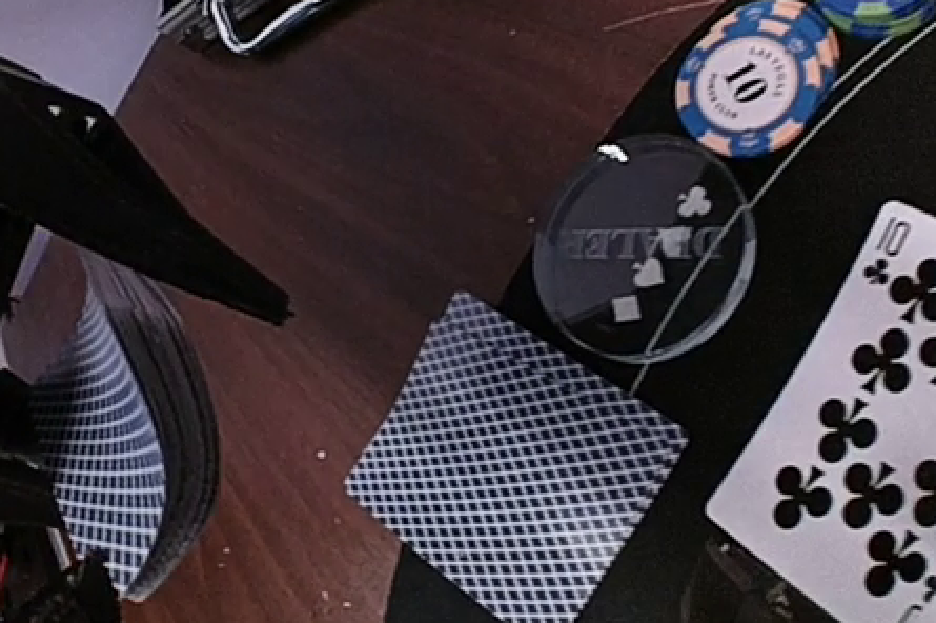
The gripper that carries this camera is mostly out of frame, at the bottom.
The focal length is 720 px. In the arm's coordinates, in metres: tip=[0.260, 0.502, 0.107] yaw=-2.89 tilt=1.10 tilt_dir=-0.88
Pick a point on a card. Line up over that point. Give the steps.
Card: pixel (918, 407)
Where the gripper would land: (639, 589)
Gap right in the image ≈ 0.071 m
Gap up in the image ≈ 0.027 m
Image right, in the arm's axes = (cos(yaw), sin(yaw)) = (cos(-2.89), sin(-2.89)) = (-0.969, -0.249)
Image up, in the arm's axes = (-sin(yaw), cos(yaw)) = (0.249, -0.969)
Move = gap right · image right + gap up · image up = 0.071 · (-0.969, -0.249) + 0.027 · (0.249, -0.969) = (-0.062, -0.044) m
Goal = tip + move = (0.260, 0.502) + (-0.062, -0.044) = (0.198, 0.458) m
Length of the move = √((-0.062)² + (-0.044)²) = 0.076 m
Lined up to begin with (within 0.02 m)? 0.076 ≥ 0.02, so no
